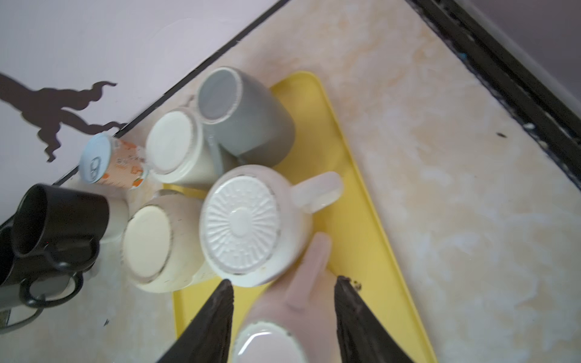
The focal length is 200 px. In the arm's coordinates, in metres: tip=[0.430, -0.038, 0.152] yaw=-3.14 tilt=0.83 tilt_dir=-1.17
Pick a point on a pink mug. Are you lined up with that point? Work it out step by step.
Pink mug: at (302, 302)
Where the gripper would land if it went straight down: (315, 267)
Gap right in the image: about -0.006 m
Gap up in the image: about -0.019 m
Image right, in the arm's axes = (cos(yaw), sin(yaw)) = (cos(-3.14), sin(-3.14)) = (-1.000, -0.002)
Image up, in the arm's axes = (-sin(yaw), cos(yaw)) = (0.002, -1.000)
Move = gap right * image right + gap up * image up = -0.006 * (-1.000, -0.002) + (-0.019) * (0.002, -1.000) = (0.006, 0.019) m
New position = tip + move = (0.430, -0.038) + (0.006, 0.019) = (0.436, -0.019) m
Length of the move = sqrt(0.006^2 + 0.019^2) = 0.01992 m
Lined up (within 0.02 m)? 0.01992 < 0.02, so yes
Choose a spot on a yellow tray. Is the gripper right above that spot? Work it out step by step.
Yellow tray: at (362, 235)
Where the gripper would land if it went straight down: (315, 267)
Gap right in the image: about 0.033 m
Gap up in the image: about 0.022 m
Image right, in the arm's axes = (cos(yaw), sin(yaw)) = (cos(-3.14), sin(-3.14)) = (-1.000, -0.002)
Image up, in the arm's axes = (-sin(yaw), cos(yaw)) = (0.002, -1.000)
Move = gap right * image right + gap up * image up = 0.033 * (-1.000, -0.002) + 0.022 * (0.002, -1.000) = (-0.033, -0.022) m
New position = tip + move = (0.430, -0.038) + (-0.033, -0.022) = (0.397, -0.060) m
Length of the move = sqrt((-0.033)^2 + (-0.022)^2) = 0.040 m
Lined up (within 0.02 m)? 0.040 >= 0.02, so no
